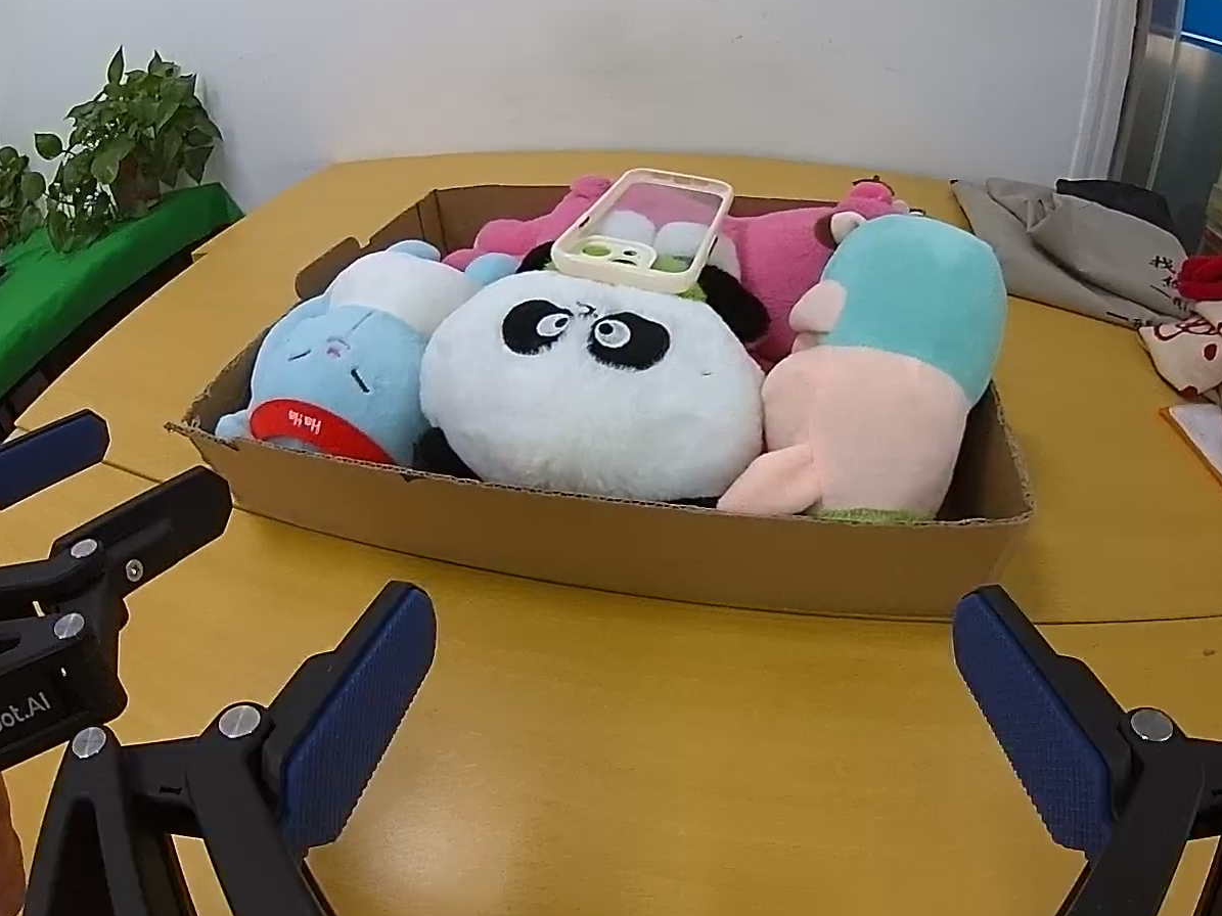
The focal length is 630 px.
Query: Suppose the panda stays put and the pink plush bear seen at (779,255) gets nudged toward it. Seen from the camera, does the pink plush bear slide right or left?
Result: left
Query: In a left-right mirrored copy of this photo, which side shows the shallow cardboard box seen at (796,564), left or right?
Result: left
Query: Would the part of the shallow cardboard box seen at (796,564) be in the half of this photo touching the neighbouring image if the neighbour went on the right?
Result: yes
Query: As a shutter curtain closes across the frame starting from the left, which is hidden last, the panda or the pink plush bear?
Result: the pink plush bear
